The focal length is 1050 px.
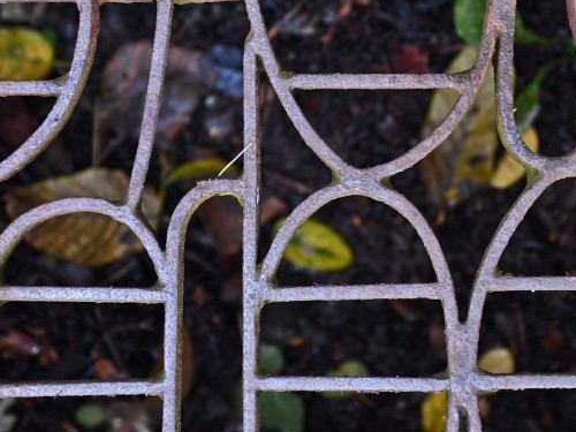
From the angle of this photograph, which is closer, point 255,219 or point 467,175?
point 255,219

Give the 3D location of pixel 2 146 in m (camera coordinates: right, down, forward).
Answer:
(-0.72, -0.18, 2.73)

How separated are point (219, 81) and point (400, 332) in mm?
795

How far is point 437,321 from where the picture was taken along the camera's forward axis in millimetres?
2661

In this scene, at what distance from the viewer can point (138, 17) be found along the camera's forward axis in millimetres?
2740

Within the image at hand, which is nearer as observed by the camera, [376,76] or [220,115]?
[376,76]

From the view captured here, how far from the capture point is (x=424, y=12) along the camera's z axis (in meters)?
2.67

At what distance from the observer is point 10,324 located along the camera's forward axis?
8.95ft

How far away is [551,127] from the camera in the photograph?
2.62 metres

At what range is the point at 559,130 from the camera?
2.62 m

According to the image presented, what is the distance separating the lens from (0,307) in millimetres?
2719

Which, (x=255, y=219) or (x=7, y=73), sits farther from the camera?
(x=7, y=73)

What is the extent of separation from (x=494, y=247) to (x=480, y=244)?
67 centimetres

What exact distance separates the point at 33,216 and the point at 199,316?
2.56 feet

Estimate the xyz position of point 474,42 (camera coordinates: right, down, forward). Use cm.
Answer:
(45, -42, 251)

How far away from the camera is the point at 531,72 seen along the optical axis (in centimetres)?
265

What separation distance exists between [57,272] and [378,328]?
0.83 metres

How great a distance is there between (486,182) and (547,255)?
9.8 inches

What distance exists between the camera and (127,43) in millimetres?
2723

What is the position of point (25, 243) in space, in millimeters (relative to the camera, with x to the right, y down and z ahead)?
(-661, 70, 2734)

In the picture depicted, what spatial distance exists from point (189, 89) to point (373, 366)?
0.85 m
